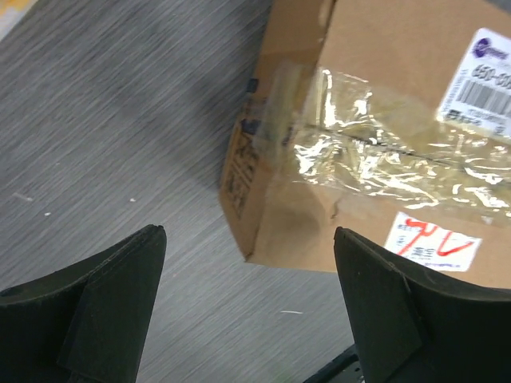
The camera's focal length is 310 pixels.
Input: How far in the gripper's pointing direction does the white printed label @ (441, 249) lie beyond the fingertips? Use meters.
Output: 0.014 meters
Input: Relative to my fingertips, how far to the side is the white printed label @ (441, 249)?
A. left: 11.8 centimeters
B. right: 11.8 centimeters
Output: B. right: 11.8 centimeters
